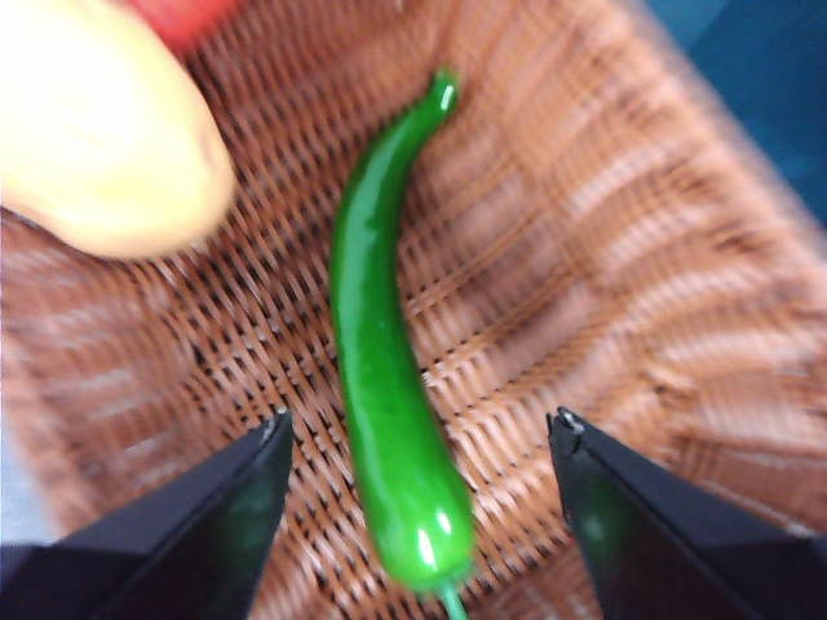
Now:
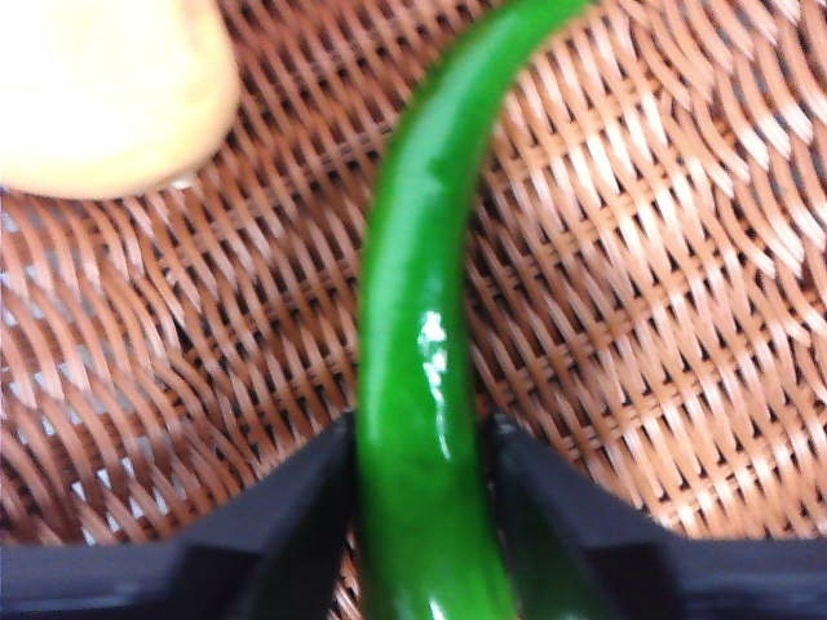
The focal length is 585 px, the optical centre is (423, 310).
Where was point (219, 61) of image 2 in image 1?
[219, 167]
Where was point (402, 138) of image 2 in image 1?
[346, 207]
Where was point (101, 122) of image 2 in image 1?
[147, 208]
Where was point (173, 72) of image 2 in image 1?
[192, 177]
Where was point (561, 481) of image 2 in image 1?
on the gripper
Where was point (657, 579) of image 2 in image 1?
on the gripper
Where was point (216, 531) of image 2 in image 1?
on the gripper
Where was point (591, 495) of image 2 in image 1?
on the gripper
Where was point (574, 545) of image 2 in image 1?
on the gripper
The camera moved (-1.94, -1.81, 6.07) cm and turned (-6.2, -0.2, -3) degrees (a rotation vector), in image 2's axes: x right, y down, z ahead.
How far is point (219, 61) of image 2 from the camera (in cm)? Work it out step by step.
Match in image 1: (219, 167)
Lens distortion: small
Corrected for the turn = (219, 167) rotated by (6.2, 0.2, 3) degrees = (224, 87)
Disparity in y = 87 − 61 = 26 px
Pixels from centre = 87 − 310 = -223 px
Depth = (focal length × move down − pixels from centre × move ahead) ÷ disparity = (585 × (-1.81) − (-223) × 6.07) ÷ 26 = (-1058.85 − (-1353.61)) ÷ 26 = 294.76 ÷ 26 = 11.3 cm
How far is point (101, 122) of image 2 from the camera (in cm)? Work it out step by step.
Match in image 1: (147, 208)
Lens distortion: small
Corrected for the turn = (147, 208) rotated by (6.2, 0.2, 3) degrees = (150, 127)
Disparity in x = 150 − 101 = 49 px
Pixels from centre = 150 − 423 = -273 px
Depth = (focal length × move right − pixels from centre × move ahead) ÷ disparity = (585 × (-1.94) − (-273) × 6.07) ÷ 49 = (-1134.9 − (-1657.11)) ÷ 49 = 522.21 ÷ 49 = 10.7 cm
